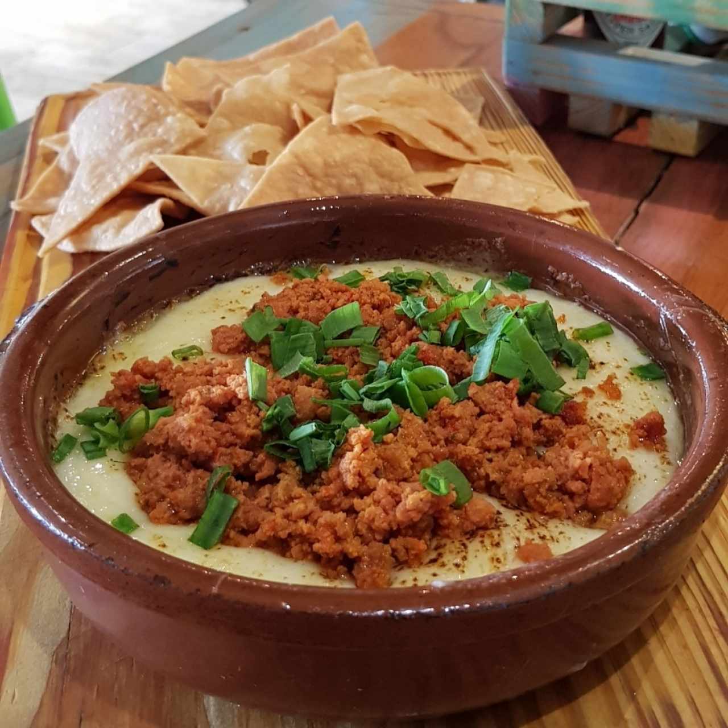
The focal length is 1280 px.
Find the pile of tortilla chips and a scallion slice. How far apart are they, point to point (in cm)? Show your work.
Pile of tortilla chips: pixel (270, 145), depth ≈ 43.3 cm
Scallion slice: pixel (533, 355), depth ≈ 30.3 cm
Difference in the image plane ≈ 10.2 cm
Depth difference = 43.3 − 30.3 = 13.0 cm
Total distance = √(difference in the image plane² + depth difference²) = √(10.2² + 13.0²) = 16.5 cm
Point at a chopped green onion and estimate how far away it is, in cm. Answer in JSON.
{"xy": [488, 348], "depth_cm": 30.6}
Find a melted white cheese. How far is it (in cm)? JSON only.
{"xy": [445, 558], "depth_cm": 27.0}
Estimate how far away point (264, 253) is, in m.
0.355
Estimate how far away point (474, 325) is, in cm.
31.5
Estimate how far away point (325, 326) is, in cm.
32.1
